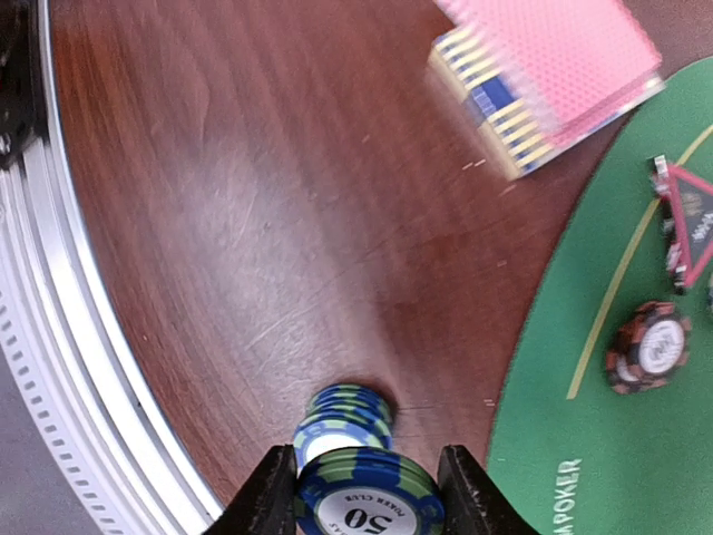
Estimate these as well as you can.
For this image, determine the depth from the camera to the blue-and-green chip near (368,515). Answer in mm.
79 millimeters

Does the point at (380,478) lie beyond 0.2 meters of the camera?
nope

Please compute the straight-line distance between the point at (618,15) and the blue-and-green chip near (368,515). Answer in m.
0.196 meters

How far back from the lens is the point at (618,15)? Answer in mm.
107 millimeters

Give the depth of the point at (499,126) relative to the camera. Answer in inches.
5.2 inches

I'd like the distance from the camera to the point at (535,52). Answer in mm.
113 millimeters

